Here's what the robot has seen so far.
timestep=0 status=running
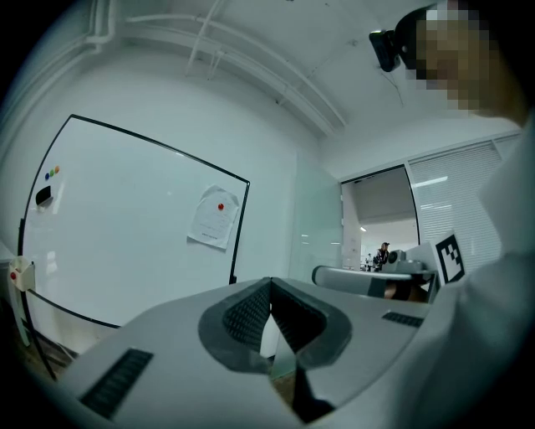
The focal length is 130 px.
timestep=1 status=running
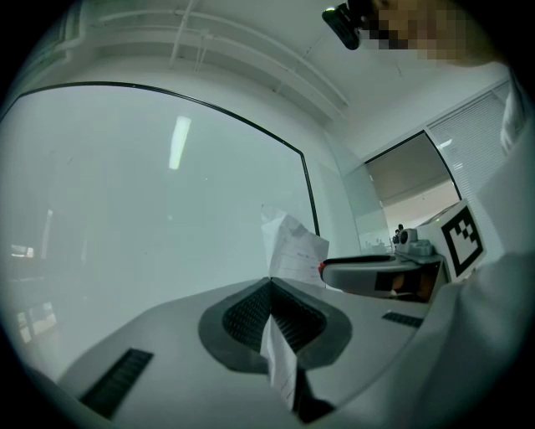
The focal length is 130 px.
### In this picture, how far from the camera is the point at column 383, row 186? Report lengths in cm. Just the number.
220.4

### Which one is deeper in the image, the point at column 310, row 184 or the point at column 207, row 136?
point at column 310, row 184

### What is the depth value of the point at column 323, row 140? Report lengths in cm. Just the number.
160.3

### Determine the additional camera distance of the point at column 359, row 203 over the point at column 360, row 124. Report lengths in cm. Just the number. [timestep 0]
138.0

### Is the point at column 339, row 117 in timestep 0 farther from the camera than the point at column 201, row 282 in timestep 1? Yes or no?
Yes.

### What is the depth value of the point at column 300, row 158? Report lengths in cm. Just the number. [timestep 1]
42.8

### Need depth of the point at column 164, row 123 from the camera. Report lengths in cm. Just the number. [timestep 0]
72.2

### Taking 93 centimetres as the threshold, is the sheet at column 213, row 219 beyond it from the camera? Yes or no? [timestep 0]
No.

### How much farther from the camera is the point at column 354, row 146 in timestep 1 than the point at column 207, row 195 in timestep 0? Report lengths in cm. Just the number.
85.7

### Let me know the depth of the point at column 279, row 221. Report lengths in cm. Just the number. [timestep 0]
128.8

